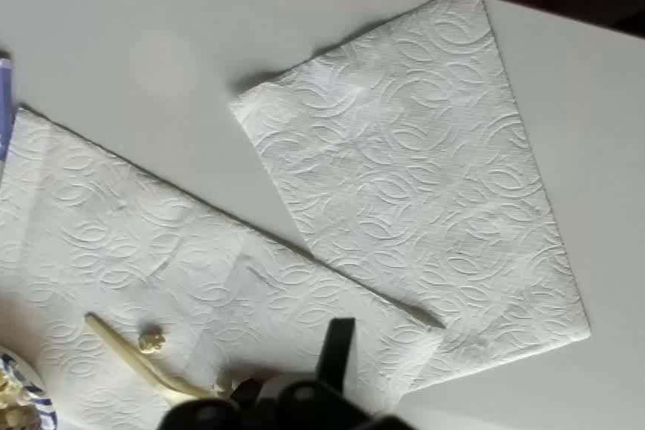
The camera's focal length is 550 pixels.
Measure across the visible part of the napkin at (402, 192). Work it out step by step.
True size ≈ 28.3 cm
Opposite edges: (352, 41), (463, 374)
Size in the image = √((463 − 352)² + (374 − 41)²) = 351 px
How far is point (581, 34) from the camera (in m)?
0.36
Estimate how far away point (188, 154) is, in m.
0.41
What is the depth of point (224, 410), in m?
0.11
